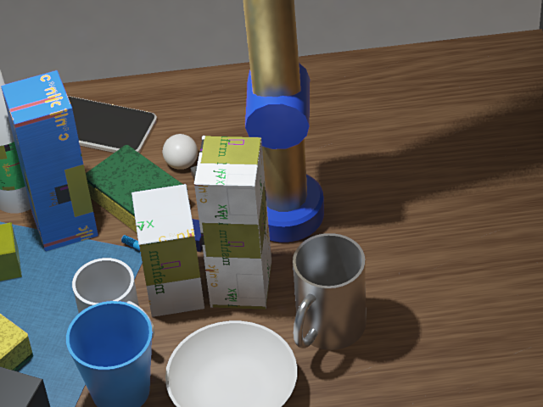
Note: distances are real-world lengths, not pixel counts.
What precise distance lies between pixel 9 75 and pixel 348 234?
131.9cm

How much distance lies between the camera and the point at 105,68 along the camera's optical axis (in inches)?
117.41

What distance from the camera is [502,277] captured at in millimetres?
1777

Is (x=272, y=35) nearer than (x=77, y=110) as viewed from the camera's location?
Yes

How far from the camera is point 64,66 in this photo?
9.815 feet

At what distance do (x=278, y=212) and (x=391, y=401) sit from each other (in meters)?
0.275

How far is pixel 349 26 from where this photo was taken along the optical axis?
3025 mm

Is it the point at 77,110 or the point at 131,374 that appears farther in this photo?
the point at 77,110

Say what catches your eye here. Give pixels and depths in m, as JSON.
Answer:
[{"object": "ball", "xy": [180, 151], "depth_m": 1.889}, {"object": "bowl", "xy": [232, 367], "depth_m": 1.706}]

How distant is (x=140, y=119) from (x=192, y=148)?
0.110 m

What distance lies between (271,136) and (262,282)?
0.529 feet

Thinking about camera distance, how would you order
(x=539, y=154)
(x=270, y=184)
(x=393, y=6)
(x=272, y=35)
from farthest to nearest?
(x=393, y=6), (x=539, y=154), (x=270, y=184), (x=272, y=35)

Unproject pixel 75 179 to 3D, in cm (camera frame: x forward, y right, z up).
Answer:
(177.4, -22.1, 2.7)

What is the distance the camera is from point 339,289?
164.6 centimetres

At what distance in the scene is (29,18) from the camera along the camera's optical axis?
3094mm

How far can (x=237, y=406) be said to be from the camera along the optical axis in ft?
5.482

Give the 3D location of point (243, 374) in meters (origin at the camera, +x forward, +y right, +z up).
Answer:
(1.699, -0.030, -0.185)

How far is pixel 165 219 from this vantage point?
5.563ft
